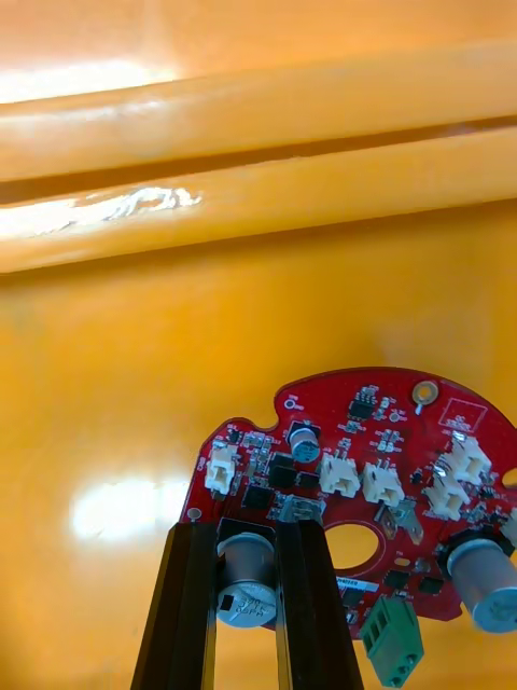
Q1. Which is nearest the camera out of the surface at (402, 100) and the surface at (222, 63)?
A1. The surface at (402, 100).

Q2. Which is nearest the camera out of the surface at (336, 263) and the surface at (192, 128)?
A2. The surface at (192, 128).

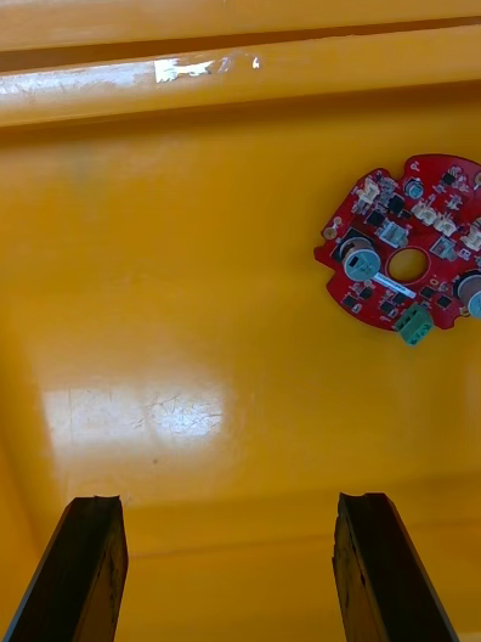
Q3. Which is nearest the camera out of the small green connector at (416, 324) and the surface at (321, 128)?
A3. The surface at (321, 128).

